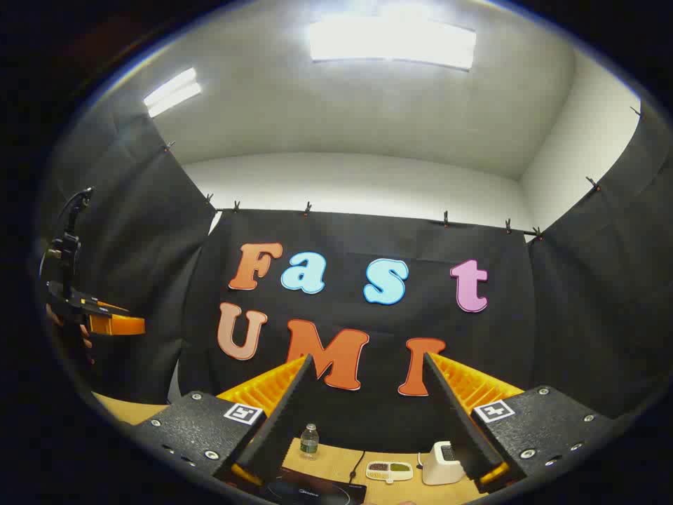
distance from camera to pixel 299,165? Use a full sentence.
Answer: Seen from the camera, pixel 299,165 lies at a depth of 7 feet.
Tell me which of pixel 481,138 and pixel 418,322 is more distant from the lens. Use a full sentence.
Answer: In this photo, of pixel 481,138 and pixel 418,322, the more distant one is pixel 481,138.
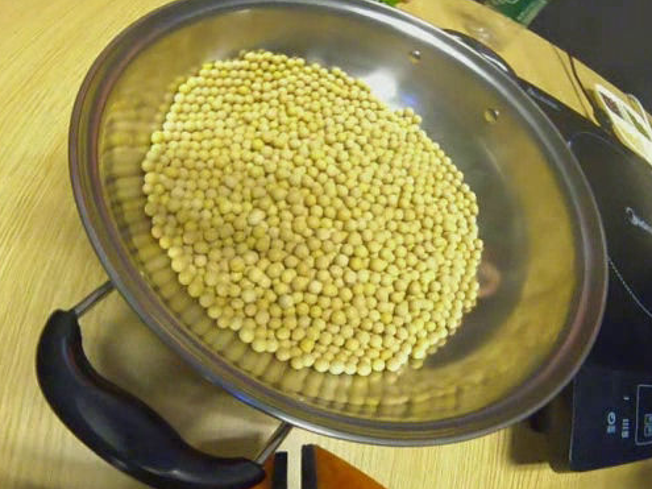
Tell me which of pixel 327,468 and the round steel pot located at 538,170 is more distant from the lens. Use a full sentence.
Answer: In this photo, of pixel 327,468 and the round steel pot located at 538,170, the more distant one is the round steel pot located at 538,170.
